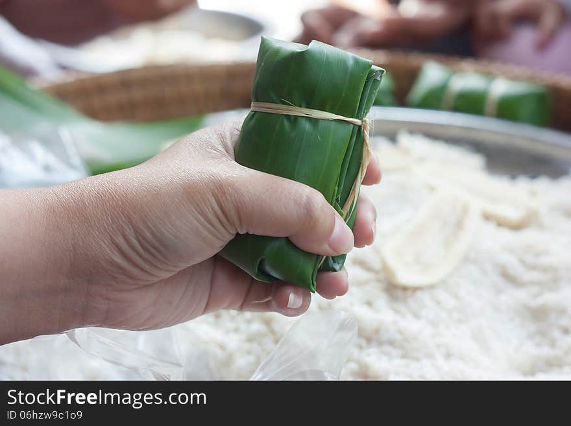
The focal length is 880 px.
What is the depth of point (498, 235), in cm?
58.2
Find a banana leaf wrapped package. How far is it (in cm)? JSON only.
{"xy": [304, 144], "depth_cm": 40.1}
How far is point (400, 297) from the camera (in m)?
0.531
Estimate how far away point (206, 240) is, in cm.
41.0
